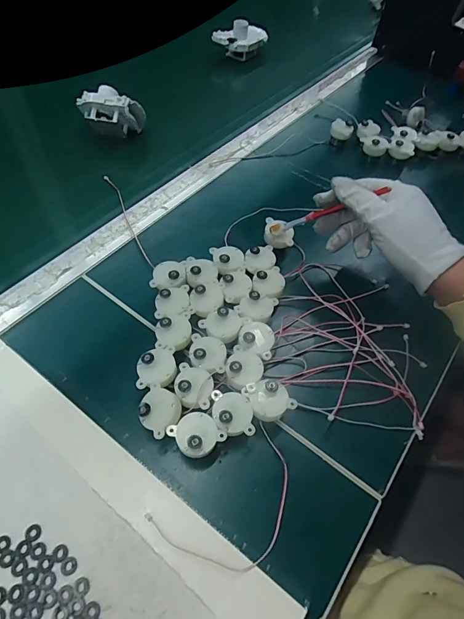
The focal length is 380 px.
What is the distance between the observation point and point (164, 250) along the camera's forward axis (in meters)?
0.426

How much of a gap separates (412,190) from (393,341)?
0.140 metres

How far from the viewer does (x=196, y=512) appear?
283 millimetres

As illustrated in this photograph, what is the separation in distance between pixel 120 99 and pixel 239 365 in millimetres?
405

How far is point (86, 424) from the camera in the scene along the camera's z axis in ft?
1.034

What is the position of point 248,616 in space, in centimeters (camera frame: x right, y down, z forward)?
(1.1, 20.1, 25.0)

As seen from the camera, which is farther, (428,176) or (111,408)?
(428,176)

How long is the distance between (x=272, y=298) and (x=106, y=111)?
0.366 metres

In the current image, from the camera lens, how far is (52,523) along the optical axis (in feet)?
0.899

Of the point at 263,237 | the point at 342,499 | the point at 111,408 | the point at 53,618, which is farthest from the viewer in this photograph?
the point at 263,237

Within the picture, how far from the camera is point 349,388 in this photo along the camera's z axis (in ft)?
1.133

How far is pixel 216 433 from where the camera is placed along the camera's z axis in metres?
0.294

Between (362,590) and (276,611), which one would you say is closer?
(276,611)

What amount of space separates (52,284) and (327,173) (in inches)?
14.90

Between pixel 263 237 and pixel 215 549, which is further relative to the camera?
pixel 263 237

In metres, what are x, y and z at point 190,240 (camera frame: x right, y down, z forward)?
(-0.048, -0.079, 0.438)

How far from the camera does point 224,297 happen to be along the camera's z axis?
0.366m

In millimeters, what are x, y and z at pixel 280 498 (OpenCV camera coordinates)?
(37, 143, 289)

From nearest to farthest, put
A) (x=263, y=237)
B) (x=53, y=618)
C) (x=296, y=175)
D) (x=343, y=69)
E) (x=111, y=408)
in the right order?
(x=53, y=618) < (x=111, y=408) < (x=263, y=237) < (x=296, y=175) < (x=343, y=69)

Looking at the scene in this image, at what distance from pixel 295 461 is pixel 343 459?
40 mm

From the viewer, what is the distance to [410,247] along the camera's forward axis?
0.325 meters

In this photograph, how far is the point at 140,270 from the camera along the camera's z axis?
409mm

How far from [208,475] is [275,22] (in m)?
2.450
